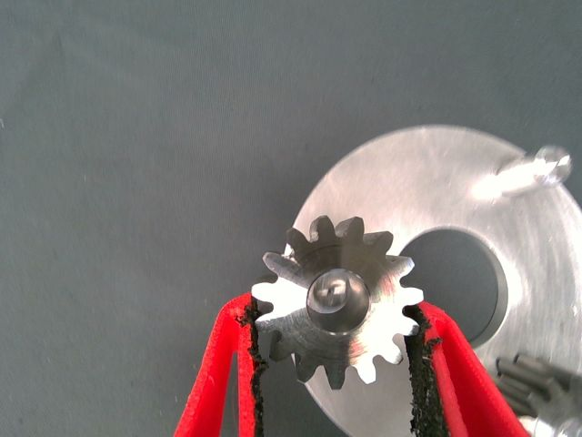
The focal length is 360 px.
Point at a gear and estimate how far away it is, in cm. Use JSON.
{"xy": [338, 298], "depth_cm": 8.4}
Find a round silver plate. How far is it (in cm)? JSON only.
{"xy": [415, 181], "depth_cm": 13.8}
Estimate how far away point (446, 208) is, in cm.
13.8
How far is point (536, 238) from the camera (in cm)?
14.0
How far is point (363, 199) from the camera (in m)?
0.14
